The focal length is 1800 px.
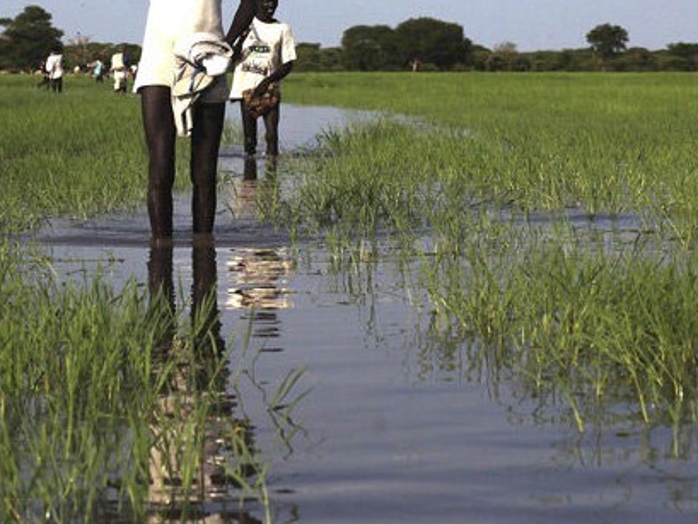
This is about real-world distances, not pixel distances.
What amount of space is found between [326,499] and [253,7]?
20.3ft

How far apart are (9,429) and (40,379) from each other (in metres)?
0.66

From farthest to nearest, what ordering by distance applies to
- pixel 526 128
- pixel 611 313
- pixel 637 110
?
pixel 637 110 > pixel 526 128 > pixel 611 313

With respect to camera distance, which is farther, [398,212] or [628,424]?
[398,212]

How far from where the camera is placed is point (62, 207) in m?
13.2

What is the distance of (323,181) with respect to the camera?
15092 millimetres

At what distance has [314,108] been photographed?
42.1 meters

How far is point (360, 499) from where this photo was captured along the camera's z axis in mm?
4622

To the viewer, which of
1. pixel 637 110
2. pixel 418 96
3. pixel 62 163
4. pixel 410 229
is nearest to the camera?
pixel 410 229

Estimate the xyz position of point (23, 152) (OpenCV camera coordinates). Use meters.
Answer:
(-3.70, -1.24, 20.20)

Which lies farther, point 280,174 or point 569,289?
point 280,174

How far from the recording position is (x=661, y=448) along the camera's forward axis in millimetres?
5247

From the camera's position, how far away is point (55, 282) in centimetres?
872

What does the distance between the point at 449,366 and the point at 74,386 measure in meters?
1.80

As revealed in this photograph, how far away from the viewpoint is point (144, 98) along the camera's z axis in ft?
34.2

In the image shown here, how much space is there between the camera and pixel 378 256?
10304mm

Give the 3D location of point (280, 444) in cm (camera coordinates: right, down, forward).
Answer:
(-20, 53, 525)

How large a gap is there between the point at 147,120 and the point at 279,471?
229 inches

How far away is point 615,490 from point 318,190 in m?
9.38

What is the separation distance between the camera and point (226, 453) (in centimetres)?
506

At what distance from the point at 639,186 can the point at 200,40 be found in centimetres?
517

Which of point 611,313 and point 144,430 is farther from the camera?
point 611,313

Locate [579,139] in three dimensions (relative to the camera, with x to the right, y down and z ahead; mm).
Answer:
(2756, -1480, 21929)
